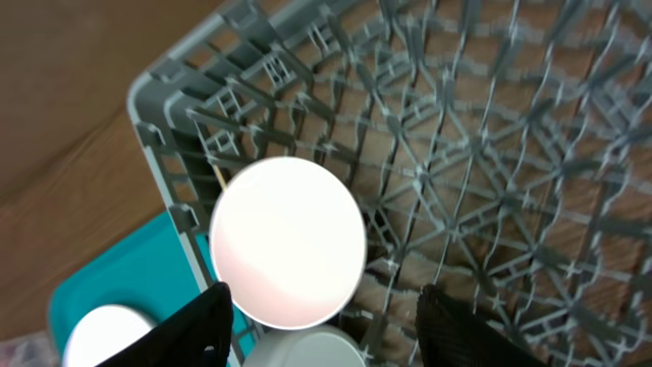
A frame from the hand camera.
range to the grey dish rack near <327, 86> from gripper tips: 302 mm.
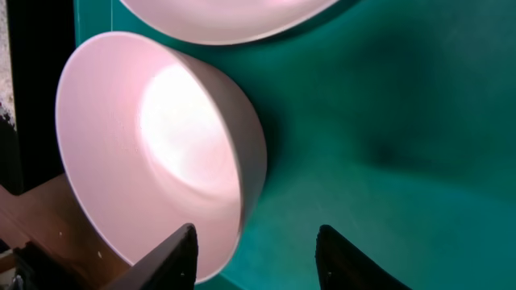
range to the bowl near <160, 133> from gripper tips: 106 mm.
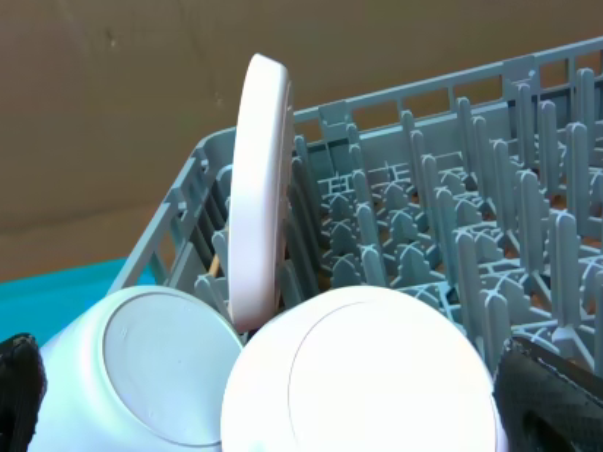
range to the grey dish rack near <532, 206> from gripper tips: 270 mm.
